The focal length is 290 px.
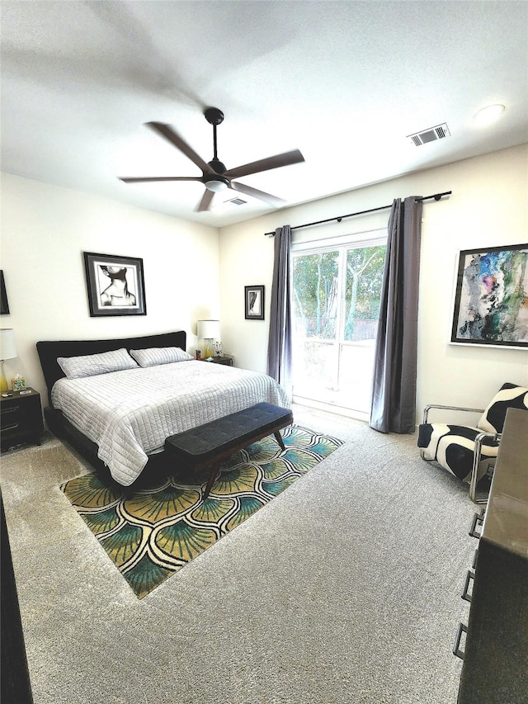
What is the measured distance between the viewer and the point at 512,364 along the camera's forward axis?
269 centimetres

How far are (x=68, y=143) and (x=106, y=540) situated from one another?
3115 mm

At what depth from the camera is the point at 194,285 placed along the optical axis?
485 centimetres

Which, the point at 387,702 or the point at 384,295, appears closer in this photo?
the point at 387,702

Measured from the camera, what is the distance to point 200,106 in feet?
6.70

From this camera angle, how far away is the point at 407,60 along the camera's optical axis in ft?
5.44

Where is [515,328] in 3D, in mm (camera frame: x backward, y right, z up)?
(-2611, 2271, 216)

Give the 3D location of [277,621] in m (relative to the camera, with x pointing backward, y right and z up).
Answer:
(-1.37, 0.06, -1.27)

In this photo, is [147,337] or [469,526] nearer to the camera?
[469,526]

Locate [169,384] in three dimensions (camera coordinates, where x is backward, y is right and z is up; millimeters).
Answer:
(-2979, -974, -332)

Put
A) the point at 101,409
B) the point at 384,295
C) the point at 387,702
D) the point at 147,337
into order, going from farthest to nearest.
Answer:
the point at 147,337
the point at 384,295
the point at 101,409
the point at 387,702

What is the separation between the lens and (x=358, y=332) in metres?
3.80

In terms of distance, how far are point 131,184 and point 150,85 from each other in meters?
1.69

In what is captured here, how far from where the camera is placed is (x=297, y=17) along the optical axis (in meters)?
1.42

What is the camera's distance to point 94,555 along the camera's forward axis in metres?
1.71

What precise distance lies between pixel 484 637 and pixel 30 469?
10.8ft

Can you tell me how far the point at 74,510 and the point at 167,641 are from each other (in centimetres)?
126

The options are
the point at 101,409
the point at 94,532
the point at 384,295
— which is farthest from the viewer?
the point at 384,295

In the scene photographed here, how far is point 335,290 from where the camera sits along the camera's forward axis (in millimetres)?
3959

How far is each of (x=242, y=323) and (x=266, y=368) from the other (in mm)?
966

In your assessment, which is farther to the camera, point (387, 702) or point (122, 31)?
point (122, 31)

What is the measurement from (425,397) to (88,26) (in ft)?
12.7

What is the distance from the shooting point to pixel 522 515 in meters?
0.70
